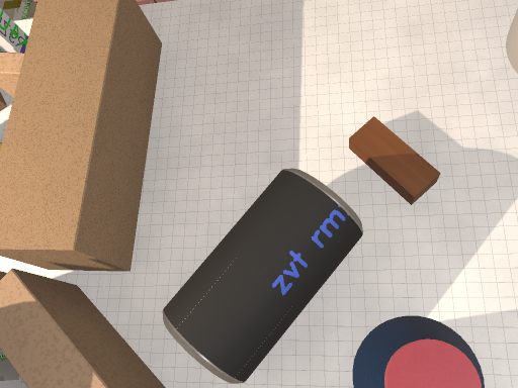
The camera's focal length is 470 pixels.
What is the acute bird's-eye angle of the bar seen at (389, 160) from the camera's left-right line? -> around 50 deg
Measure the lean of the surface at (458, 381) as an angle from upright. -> around 90 deg
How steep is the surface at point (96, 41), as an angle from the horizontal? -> around 0 deg
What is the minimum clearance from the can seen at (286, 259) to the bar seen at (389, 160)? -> around 4.1 cm
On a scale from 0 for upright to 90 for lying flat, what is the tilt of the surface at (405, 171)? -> around 90 deg
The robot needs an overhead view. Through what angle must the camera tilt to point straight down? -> around 22 deg
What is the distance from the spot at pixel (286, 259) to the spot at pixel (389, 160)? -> around 10.9 cm
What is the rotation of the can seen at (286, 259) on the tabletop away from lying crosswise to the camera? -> around 49 deg
